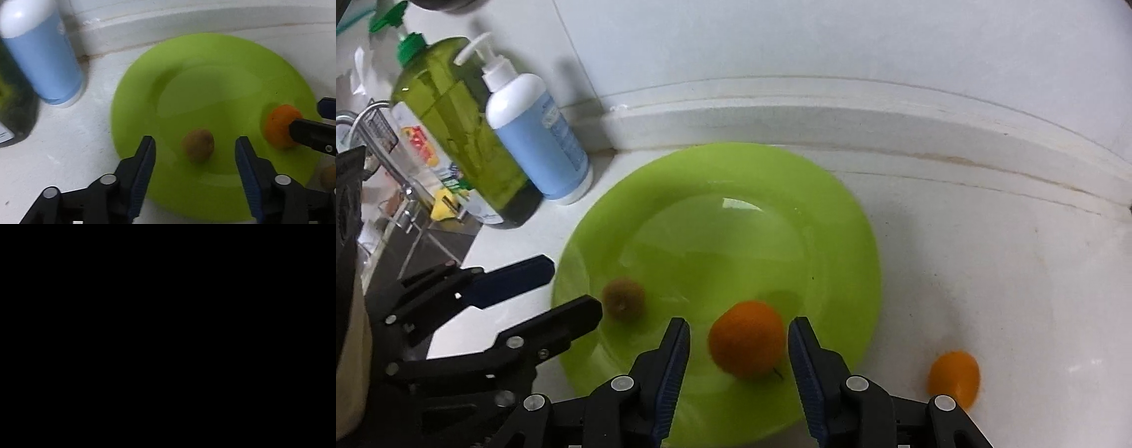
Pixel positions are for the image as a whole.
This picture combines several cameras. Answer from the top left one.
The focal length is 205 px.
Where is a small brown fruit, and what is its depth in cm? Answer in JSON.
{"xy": [198, 144], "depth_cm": 16.0}
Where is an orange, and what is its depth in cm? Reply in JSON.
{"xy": [279, 126], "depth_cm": 16.6}
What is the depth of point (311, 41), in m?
0.32
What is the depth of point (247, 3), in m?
0.28
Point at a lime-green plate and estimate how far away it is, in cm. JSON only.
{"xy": [214, 66], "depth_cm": 24.5}
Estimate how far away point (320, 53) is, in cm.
30.0
